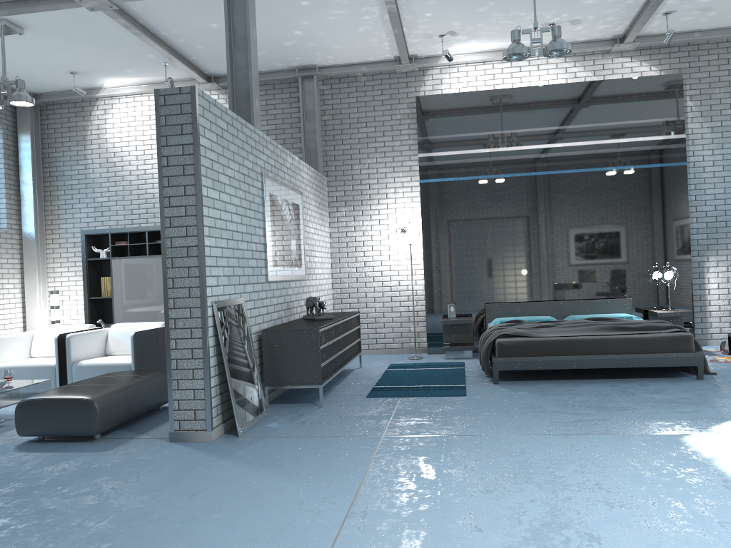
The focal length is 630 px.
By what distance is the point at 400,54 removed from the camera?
26.3 ft

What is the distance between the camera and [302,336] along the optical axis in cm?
544

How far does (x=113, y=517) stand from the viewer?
3.06 m

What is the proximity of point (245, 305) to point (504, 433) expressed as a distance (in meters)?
2.29

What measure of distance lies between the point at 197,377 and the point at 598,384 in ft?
11.9

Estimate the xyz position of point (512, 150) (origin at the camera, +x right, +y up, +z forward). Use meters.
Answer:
(1.94, 1.63, 8.38)

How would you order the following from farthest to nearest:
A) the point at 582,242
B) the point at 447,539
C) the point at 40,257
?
the point at 40,257, the point at 582,242, the point at 447,539

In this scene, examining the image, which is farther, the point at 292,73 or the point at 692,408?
the point at 292,73

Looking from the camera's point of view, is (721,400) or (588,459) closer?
(588,459)

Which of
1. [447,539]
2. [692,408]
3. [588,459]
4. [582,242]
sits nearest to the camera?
[447,539]

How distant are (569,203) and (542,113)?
1.22 metres

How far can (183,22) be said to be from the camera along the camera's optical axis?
7003 mm

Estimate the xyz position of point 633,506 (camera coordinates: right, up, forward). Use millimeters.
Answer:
(1224, -1065, 2892)

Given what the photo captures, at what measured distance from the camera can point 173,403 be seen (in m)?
4.48

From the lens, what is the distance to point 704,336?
818 cm

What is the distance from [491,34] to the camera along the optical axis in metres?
7.79

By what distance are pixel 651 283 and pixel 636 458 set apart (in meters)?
5.09

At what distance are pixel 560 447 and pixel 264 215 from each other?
333 centimetres

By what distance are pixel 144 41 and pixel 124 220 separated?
9.92 ft

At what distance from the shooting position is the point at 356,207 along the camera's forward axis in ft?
29.0

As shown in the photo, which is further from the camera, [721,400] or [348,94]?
[348,94]

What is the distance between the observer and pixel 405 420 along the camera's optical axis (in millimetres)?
4790

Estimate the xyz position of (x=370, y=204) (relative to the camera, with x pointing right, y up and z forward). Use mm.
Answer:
(65, 968, 8806)
